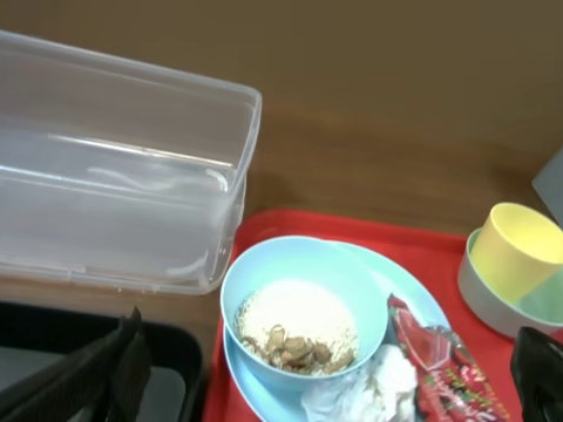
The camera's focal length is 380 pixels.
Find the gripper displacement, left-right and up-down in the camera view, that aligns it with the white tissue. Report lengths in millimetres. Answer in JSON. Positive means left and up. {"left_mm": -27, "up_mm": -145}
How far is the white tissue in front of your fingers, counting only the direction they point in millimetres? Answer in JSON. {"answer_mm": 98}
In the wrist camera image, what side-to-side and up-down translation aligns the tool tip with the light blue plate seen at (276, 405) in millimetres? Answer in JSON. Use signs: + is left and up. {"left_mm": 36, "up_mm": -161}
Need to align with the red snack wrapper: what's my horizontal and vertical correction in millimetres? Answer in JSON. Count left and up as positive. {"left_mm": -90, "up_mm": -165}
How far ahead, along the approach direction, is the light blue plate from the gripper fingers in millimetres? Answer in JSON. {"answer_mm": 104}
